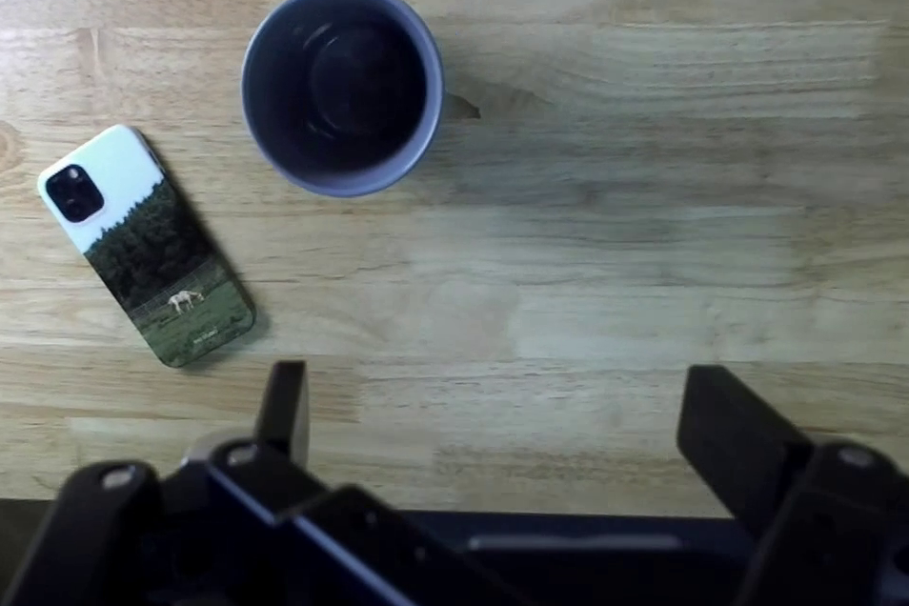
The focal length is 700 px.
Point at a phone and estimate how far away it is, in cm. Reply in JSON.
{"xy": [145, 249], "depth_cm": 43.9}
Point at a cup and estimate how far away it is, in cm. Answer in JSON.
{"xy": [343, 92], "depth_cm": 39.9}
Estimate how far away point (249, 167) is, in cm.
42.7
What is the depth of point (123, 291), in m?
0.449
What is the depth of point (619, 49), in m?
0.392
